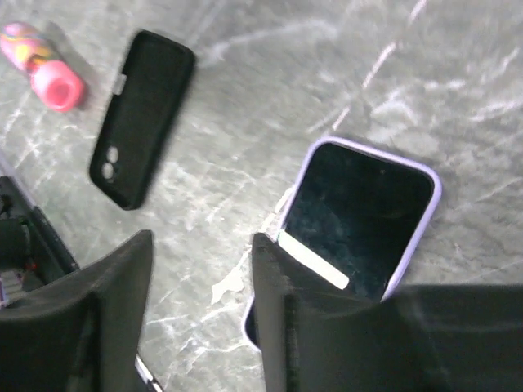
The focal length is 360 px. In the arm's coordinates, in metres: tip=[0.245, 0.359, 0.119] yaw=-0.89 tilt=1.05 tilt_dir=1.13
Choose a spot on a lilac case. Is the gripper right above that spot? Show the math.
Lilac case: pixel (367, 150)
Going straight down, the gripper lands at: (298, 227)
Gap right in the image ~ 0.042 m
Gap up in the image ~ 0.044 m
Image right, in the arm's axes = (cos(yaw), sin(yaw)) = (cos(-0.89), sin(-0.89)) = (0.629, -0.777)
Image up, in the arm's axes = (-sin(yaw), cos(yaw)) = (0.777, 0.629)
Move = gap right * image right + gap up * image up = 0.042 * (0.629, -0.777) + 0.044 * (0.777, 0.629) = (0.061, -0.005) m
Goal = tip + move = (0.245, 0.359) + (0.061, -0.005) = (0.306, 0.354) m
Length of the move = sqrt(0.061**2 + (-0.005)**2) = 0.061 m
Lined up (within 0.02 m)? 0.061 >= 0.02, so no
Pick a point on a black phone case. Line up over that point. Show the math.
Black phone case: pixel (155, 75)
Going straight down, the gripper lands at: (298, 227)
Gap right in the image ~ -0.131 m
Gap up in the image ~ 0.126 m
Image right, in the arm's axes = (cos(yaw), sin(yaw)) = (cos(-0.89), sin(-0.89)) = (0.629, -0.777)
Image up, in the arm's axes = (-sin(yaw), cos(yaw)) = (0.777, 0.629)
Move = gap right * image right + gap up * image up = -0.131 * (0.629, -0.777) + 0.126 * (0.777, 0.629) = (0.016, 0.181) m
Goal = tip + move = (0.245, 0.359) + (0.016, 0.181) = (0.261, 0.540) m
Length of the move = sqrt(0.016**2 + 0.181**2) = 0.182 m
Lined up before moving (within 0.02 m)? 0.182 >= 0.02, so no
